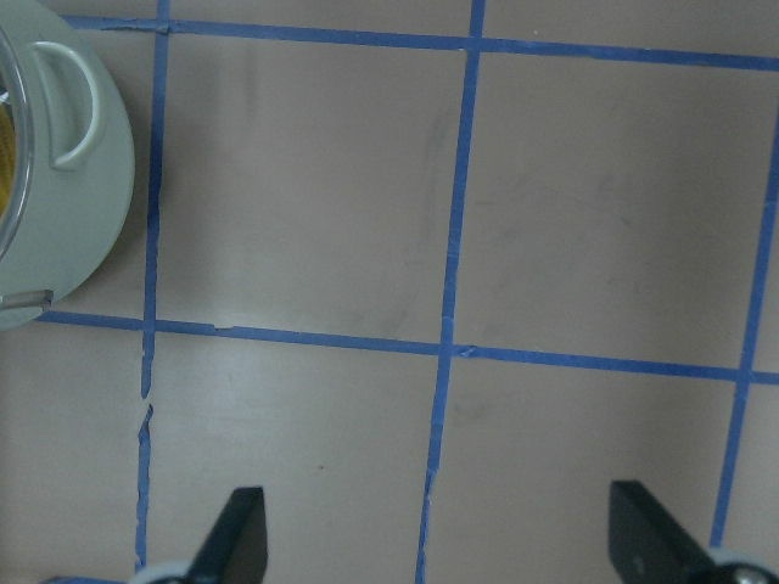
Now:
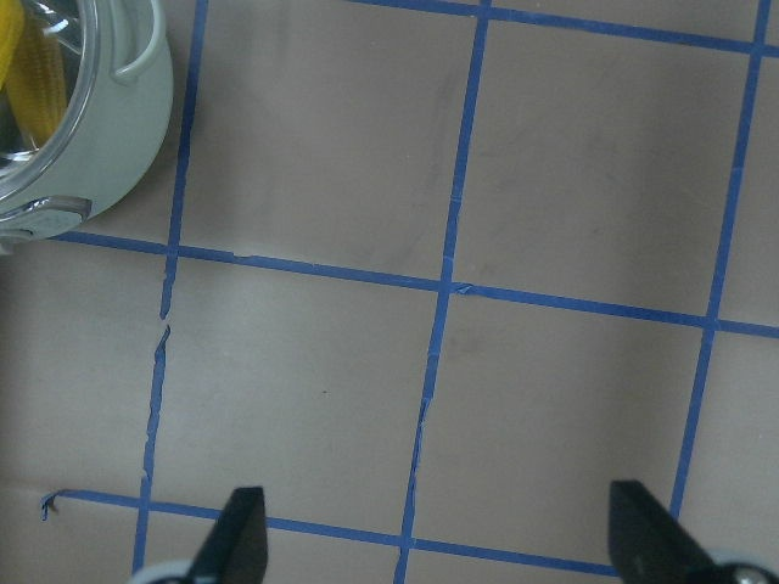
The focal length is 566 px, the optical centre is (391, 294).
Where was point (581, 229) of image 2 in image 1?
[594, 280]
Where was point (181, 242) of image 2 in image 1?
[158, 316]
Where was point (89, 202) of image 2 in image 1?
[49, 292]
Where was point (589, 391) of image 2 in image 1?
[611, 455]
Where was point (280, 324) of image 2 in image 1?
[269, 398]
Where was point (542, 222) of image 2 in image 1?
[550, 274]
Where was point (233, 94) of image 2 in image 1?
[201, 153]
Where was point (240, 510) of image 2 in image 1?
on the gripper
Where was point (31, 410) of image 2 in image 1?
[15, 498]
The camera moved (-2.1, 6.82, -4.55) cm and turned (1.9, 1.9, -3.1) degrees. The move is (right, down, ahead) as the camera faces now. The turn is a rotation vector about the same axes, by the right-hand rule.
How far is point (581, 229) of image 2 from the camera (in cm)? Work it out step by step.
Same point in image 1: (594, 280)
Lens distortion: small
With the camera's turn undone = (594, 280) rotated by (-1.9, -1.9, 3.1) degrees = (573, 309)
Parallax in y = 309 - 229 = 80 px
Pixels from centre = 309 - 294 = 15 px
Depth = (focal length * move down - pixels from centre * move ahead) / parallax = (566 * 6.82 - 15 * (-4.55)) / 80 = (3860.12 - (-68.25)) / 80 = 3928.37 / 80 = 49.1 cm
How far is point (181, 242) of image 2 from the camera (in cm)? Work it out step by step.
Same point in image 1: (158, 316)
Lens distortion: small
With the camera's turn undone = (158, 316) rotated by (-1.9, -1.9, 3.1) degrees = (134, 322)
Parallax in y = 322 - 242 = 80 px
Pixels from centre = 322 - 294 = 28 px
Depth = (focal length * move down - pixels from centre * move ahead) / parallax = (566 * 6.82 - 28 * (-4.55)) / 80 = (3860.12 - (-127.4)) / 80 = 3987.52 / 80 = 49.8 cm
